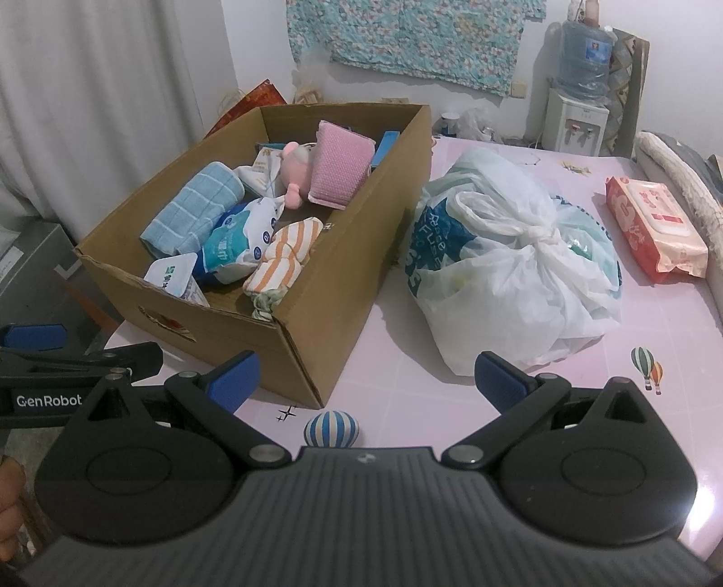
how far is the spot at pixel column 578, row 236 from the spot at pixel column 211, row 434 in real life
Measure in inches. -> 12.0
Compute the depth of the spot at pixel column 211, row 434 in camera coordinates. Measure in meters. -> 0.061
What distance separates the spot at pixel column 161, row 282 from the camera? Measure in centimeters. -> 30.8
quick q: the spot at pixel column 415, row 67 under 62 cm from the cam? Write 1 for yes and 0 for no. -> 0
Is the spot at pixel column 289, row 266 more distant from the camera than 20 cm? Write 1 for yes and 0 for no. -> 1
